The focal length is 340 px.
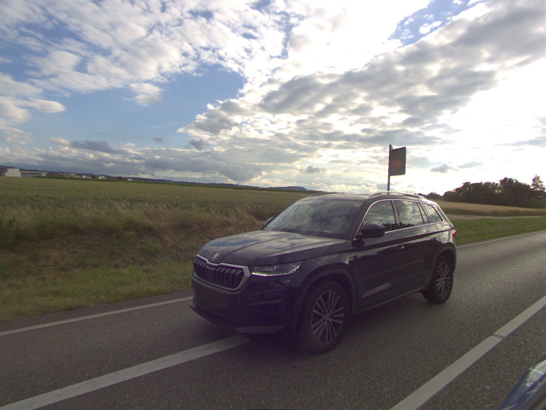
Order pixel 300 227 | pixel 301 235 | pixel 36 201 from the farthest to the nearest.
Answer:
pixel 36 201 > pixel 300 227 > pixel 301 235

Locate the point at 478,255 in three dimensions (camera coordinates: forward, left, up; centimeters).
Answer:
(1030, -618, -145)

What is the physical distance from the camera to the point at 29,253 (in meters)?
7.75

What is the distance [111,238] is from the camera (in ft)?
29.9

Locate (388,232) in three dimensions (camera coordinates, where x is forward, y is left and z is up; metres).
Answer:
(4.27, -1.45, -0.33)

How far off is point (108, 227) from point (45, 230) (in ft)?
4.86

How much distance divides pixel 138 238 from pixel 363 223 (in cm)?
735

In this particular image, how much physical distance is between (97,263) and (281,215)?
17.7 feet

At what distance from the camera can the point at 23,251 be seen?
7721 mm

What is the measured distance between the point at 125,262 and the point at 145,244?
107 centimetres

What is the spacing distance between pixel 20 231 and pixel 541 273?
1190 centimetres

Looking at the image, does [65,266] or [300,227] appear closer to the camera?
[300,227]

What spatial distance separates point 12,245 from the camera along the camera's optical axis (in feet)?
25.4

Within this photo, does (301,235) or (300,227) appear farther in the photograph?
(300,227)

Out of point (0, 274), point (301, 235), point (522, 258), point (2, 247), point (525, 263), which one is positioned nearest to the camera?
point (301, 235)

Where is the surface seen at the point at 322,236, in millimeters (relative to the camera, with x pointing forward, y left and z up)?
(3732, -541, -333)

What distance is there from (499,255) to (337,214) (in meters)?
7.62

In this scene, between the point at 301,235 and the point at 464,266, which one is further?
the point at 464,266

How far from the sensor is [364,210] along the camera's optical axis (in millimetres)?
4200

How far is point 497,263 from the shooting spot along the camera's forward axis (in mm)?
8661

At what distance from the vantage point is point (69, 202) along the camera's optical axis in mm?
13180

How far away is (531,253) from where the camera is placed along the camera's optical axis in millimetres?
10635

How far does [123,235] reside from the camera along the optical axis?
936cm
